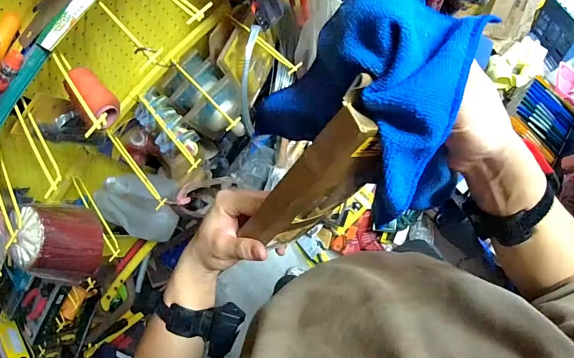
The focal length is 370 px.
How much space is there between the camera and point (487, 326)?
0.239m

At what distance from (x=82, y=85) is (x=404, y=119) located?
0.470 m

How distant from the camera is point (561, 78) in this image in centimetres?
139.4

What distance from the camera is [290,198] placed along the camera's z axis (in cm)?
27.7

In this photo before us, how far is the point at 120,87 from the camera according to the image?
830 millimetres

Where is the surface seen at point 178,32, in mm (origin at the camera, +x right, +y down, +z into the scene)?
(-273, -363, 828)

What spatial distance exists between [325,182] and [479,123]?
11.1 cm

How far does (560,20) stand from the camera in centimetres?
136.4

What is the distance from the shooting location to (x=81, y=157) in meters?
0.848

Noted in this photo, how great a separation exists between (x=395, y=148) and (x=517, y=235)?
0.169m

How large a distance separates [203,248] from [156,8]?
0.611 metres

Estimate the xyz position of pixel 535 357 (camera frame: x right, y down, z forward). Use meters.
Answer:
(0.157, 0.114, 0.174)

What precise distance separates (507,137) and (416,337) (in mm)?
169

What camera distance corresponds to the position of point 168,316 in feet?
1.276

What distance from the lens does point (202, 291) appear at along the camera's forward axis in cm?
40.1

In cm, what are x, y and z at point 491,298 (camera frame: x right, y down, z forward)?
(17.3, 10.2, 26.6)

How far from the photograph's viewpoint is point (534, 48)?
1.518 m

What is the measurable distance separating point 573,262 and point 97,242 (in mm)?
675
